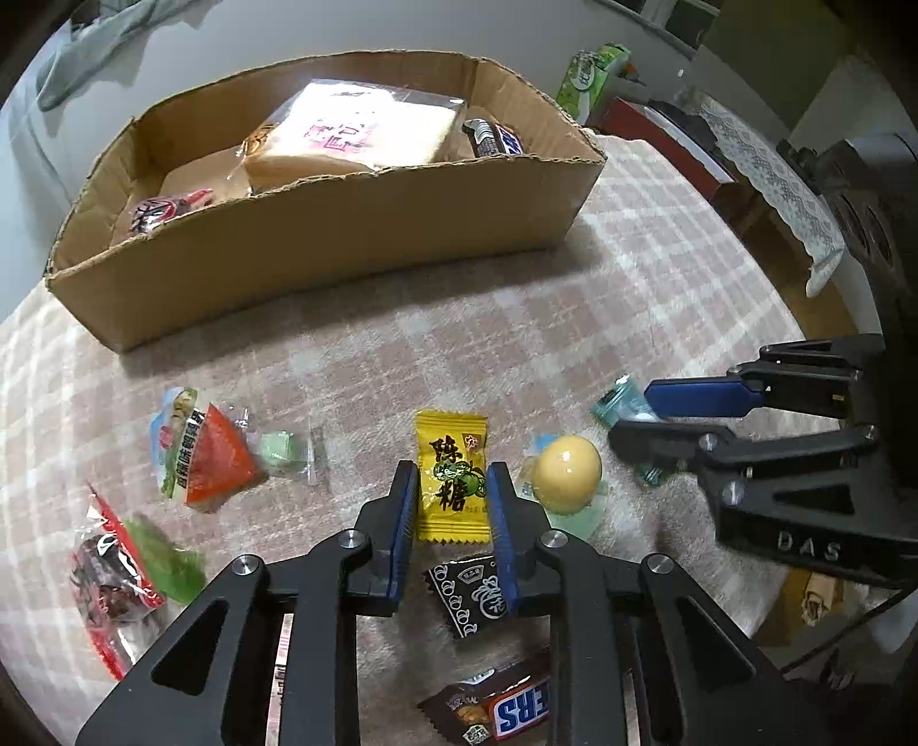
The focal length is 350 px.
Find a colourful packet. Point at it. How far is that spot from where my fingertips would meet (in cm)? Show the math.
Where the fingertips would meet: pixel (451, 473), depth ≈ 13.1 cm
Colourful packet: pixel (451, 441), depth ≈ 12.4 cm
Forward = object depth − fingertip depth = 12.4 − 13.1 = -0.7 cm
Right of the fingertips ≈ 0.0 cm
Down from the fingertips ≈ -1.4 cm
Total distance = √(forward² + right² + down²) = √((-0.7)² + 0.0² + (-1.4)²) = 1.6 cm
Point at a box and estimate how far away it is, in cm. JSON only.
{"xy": [237, 252], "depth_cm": 10.5}
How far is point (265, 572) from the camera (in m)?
0.06
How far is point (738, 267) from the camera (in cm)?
23.6
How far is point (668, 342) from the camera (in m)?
0.18
